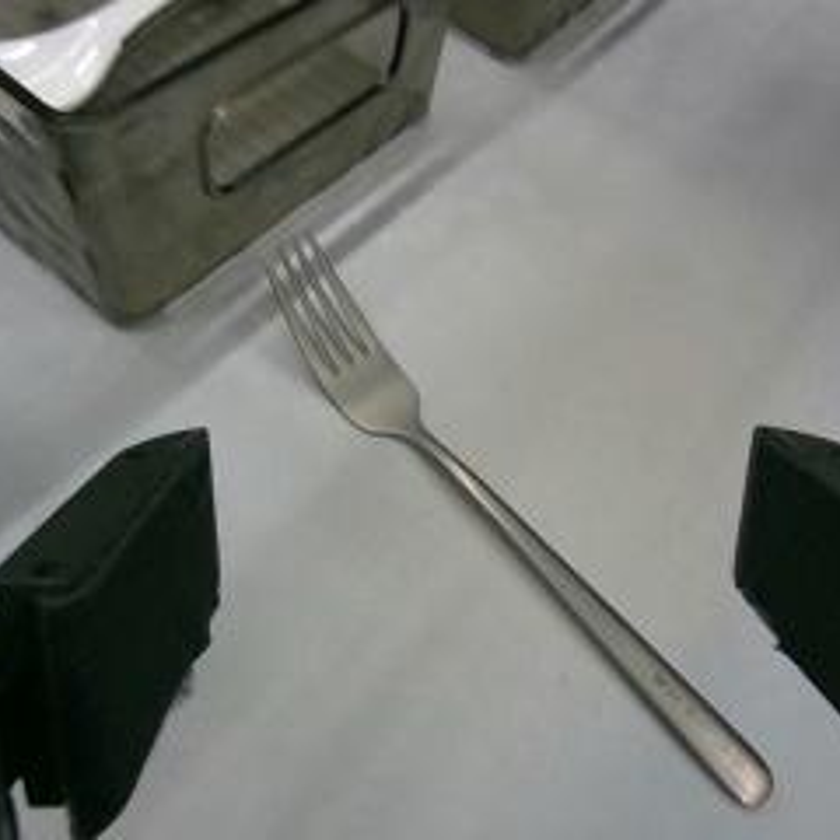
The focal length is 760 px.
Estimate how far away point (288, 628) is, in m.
0.190
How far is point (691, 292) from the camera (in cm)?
26.8
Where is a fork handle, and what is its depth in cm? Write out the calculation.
Position in the image: (715, 743)
Endpoints: (406, 436), (768, 797)
Span in the image = sqrt((768 - 406)**2 + (797 - 436)**2) = 511 px
True span ~ 13.1 cm
Distance = focal length * true span / span in the image = 760 * 13.1 / 511 = 19.5 cm
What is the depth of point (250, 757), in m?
0.175
